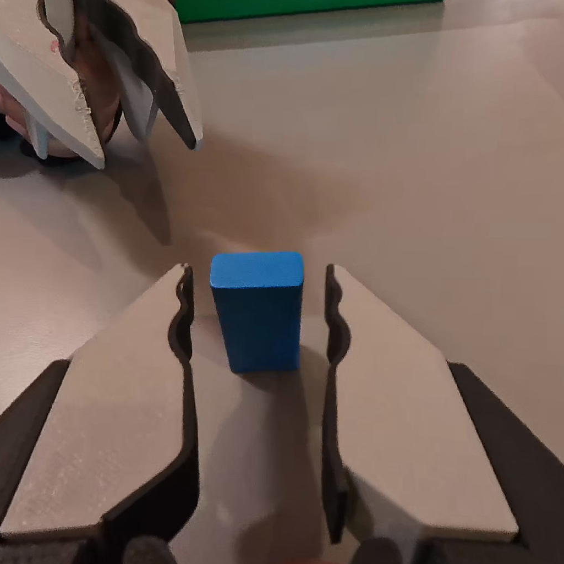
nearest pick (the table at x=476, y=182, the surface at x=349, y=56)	table at x=476, y=182
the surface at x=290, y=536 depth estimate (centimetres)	14.9
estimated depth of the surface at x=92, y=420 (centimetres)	7.6
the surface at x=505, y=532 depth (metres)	0.062
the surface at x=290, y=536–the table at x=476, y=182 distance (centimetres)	20.6
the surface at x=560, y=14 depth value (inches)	14.5
